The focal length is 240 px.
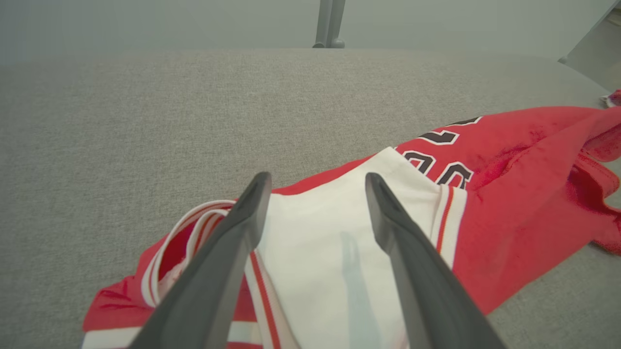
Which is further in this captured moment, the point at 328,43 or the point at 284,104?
the point at 328,43

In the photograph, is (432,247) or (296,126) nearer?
(432,247)

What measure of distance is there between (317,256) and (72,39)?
2.345 feet

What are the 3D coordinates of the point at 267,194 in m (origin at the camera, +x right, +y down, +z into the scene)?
(-0.018, 0.011, 0.098)

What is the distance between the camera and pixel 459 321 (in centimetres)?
5.2

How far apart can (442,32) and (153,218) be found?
2.796ft

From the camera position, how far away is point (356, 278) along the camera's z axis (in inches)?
4.77

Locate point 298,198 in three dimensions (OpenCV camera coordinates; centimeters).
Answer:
(-0.8, 2.1, 15.6)

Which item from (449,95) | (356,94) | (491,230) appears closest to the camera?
(491,230)

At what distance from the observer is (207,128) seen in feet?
0.69

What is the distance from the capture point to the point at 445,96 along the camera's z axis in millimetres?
288

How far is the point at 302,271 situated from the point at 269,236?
0.080 ft

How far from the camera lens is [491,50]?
780 mm

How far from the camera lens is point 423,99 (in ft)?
0.91

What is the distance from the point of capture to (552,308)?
0.16m

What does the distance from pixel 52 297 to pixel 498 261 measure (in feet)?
0.87

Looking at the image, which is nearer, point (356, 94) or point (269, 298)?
point (269, 298)

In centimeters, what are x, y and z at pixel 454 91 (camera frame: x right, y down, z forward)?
(18.3, -9.6, 29.9)

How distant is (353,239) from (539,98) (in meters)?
0.38

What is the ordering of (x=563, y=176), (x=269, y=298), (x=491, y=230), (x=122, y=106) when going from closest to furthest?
(x=269, y=298) → (x=491, y=230) → (x=563, y=176) → (x=122, y=106)

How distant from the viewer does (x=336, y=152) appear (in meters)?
0.21

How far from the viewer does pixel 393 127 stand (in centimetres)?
23.8

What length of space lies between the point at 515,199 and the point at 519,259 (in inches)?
1.62
